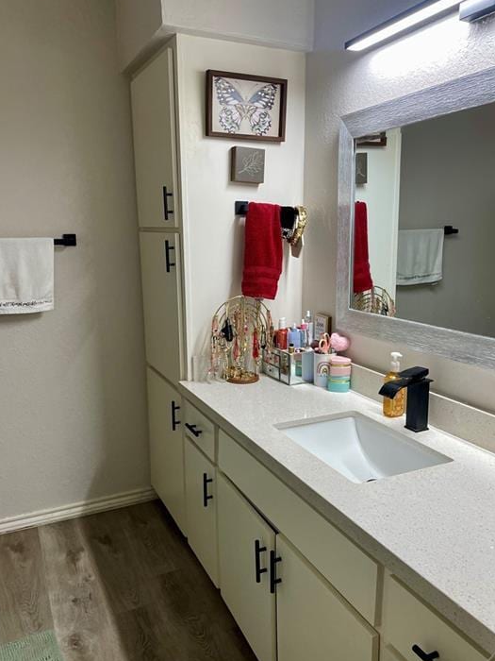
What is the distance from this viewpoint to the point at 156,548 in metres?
2.41

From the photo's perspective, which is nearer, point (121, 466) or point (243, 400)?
point (243, 400)

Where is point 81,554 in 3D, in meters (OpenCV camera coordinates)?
(-0.73, 0.98, 2.38)

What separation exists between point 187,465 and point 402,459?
3.08 ft

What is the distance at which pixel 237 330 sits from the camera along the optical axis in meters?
2.14

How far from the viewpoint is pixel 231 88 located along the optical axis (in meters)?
1.99

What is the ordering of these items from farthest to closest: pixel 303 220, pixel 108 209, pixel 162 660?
pixel 108 209 → pixel 303 220 → pixel 162 660

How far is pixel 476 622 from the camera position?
2.69 feet

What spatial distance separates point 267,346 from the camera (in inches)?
84.8

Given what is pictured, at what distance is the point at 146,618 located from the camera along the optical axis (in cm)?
199

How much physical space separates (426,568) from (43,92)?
2319 mm

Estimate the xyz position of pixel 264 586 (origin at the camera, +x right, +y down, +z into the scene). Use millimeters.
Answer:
(49, 731, 1538)

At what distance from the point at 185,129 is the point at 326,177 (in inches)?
21.8

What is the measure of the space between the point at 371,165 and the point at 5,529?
228 centimetres

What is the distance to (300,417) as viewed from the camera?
1.67 meters

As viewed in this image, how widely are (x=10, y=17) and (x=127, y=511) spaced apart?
7.46 feet

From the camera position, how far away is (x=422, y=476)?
4.19 feet

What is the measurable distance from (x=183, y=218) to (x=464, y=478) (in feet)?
4.28

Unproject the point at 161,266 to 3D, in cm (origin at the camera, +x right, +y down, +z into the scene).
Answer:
(-36, -27, 226)

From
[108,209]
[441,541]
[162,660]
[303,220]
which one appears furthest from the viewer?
[108,209]

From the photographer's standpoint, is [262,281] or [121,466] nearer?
[262,281]

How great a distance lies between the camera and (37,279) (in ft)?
7.75

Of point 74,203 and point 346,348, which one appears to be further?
point 74,203
